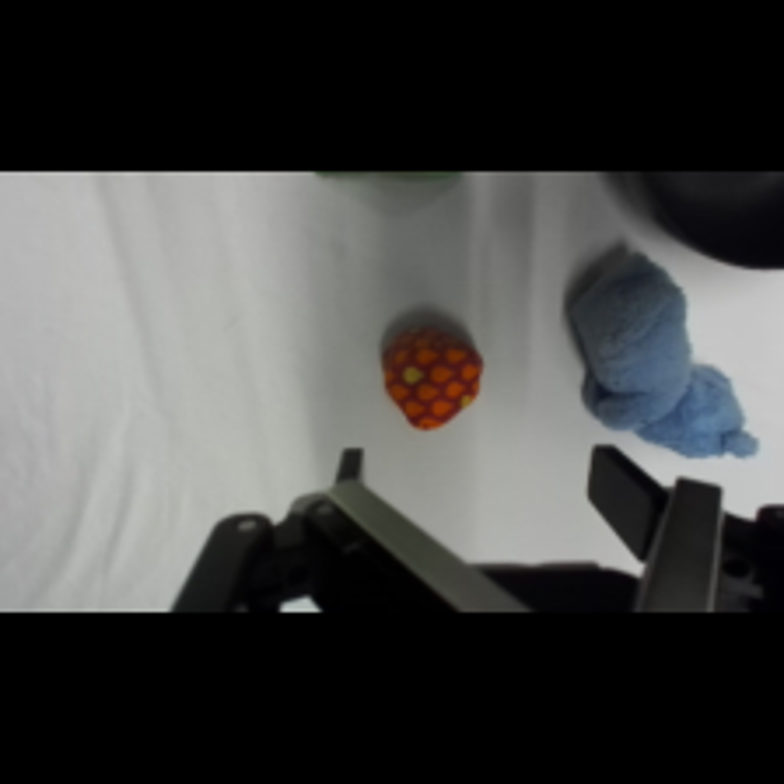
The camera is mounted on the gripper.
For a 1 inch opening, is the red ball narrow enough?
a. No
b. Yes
a. No
